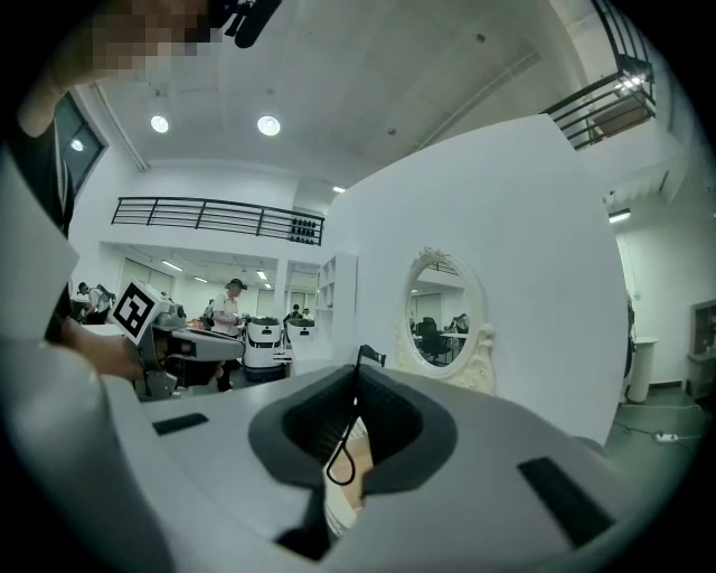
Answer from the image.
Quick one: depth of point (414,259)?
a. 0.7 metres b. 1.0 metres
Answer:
b
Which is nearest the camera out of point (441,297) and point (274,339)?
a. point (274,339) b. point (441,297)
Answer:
b
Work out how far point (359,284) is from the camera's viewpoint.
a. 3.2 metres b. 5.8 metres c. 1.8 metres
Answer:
c
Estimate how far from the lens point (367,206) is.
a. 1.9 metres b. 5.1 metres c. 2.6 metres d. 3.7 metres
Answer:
a
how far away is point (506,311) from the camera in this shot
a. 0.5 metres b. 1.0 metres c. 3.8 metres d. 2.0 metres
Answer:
a
